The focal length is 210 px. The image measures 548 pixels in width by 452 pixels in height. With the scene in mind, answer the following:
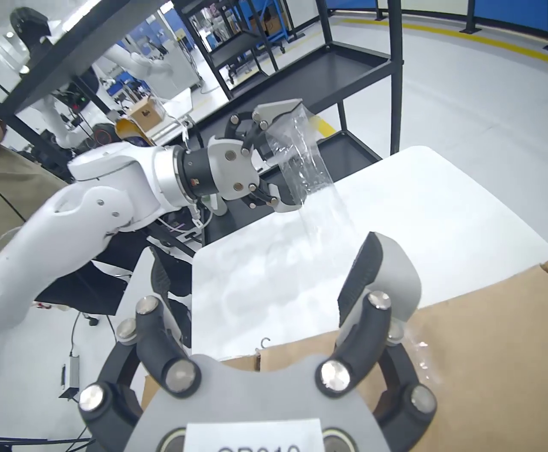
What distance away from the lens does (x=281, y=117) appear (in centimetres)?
22.1

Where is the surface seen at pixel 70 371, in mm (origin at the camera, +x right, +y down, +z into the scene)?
(-1062, 790, 1051)

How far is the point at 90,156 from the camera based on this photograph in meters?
0.232

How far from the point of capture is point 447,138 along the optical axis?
1072mm

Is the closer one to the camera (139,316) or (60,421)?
(139,316)

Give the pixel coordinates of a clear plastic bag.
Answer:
(299, 167)

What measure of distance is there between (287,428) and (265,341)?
32.8 cm

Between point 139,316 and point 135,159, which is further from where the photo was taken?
point 135,159

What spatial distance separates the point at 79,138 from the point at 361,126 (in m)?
1.652

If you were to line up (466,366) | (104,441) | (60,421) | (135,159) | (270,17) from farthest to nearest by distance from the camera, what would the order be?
(270,17) → (60,421) → (135,159) → (466,366) → (104,441)

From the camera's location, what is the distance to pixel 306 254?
0.398 meters

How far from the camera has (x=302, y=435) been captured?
45mm

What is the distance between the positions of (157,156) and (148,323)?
21.9 centimetres

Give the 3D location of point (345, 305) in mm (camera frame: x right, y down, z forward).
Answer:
(34, 34, 88)

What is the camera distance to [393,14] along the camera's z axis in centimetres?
35.7

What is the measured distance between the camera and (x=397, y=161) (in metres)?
0.425

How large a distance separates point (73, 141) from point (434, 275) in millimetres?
1544

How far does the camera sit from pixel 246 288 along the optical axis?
0.409 m
